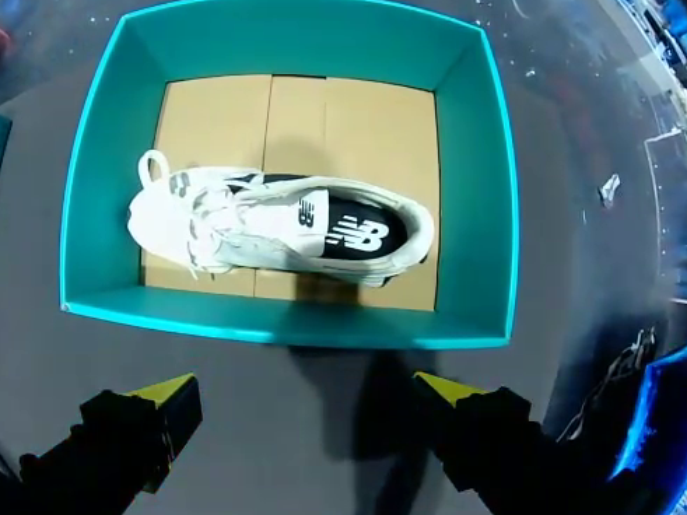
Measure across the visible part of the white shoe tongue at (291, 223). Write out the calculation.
Actual size ≈ 6.6 cm
Opposite edges: (244, 223), (328, 223)
Size in pixels = 328 - 244 = 84 px
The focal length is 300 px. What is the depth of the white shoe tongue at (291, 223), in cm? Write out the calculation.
Depth = focal length · actual size / size in pixels = 300 · 6.6 / 84 = 23.6 cm
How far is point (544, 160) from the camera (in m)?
0.327
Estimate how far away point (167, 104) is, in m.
0.310
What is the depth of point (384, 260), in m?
0.222
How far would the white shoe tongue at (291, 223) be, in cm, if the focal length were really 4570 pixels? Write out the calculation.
Depth = focal length · actual size / size in pixels = 4570 · 6.6 / 84 = 359.1 cm
